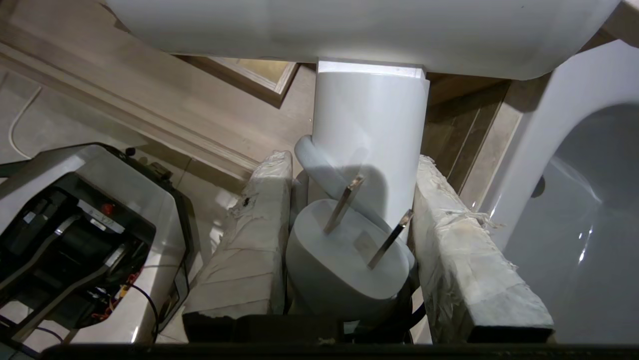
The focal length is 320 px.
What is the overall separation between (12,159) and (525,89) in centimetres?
136.7

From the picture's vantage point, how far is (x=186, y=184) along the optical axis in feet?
3.408

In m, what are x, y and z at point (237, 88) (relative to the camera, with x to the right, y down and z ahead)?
(-0.212, -0.235, 0.803)

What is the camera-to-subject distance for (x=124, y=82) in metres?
0.768

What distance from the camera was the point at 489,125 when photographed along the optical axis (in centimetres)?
57.9

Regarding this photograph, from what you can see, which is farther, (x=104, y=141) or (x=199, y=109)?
(x=104, y=141)

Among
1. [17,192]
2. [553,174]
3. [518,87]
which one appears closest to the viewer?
[518,87]

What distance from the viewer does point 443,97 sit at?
2.333ft

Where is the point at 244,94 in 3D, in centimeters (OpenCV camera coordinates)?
(-19.7, -22.3, 81.0)

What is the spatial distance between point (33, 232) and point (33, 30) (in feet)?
1.572

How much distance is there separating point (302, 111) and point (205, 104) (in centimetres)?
24.5

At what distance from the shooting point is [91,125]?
3.240ft

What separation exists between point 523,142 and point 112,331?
3.274 ft

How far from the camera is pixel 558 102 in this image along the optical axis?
57.2cm

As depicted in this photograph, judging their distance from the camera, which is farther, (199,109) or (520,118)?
(199,109)

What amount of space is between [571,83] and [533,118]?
3.90 inches

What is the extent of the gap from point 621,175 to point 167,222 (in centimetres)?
117.8

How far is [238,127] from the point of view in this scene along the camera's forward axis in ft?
2.672

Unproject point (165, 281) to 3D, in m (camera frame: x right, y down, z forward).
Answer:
(-0.400, 0.253, 0.811)

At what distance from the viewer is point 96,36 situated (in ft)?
2.462

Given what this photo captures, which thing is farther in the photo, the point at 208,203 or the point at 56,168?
the point at 208,203

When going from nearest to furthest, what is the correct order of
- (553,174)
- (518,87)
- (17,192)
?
(518,87) → (17,192) → (553,174)

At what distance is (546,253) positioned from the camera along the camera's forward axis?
3.098ft
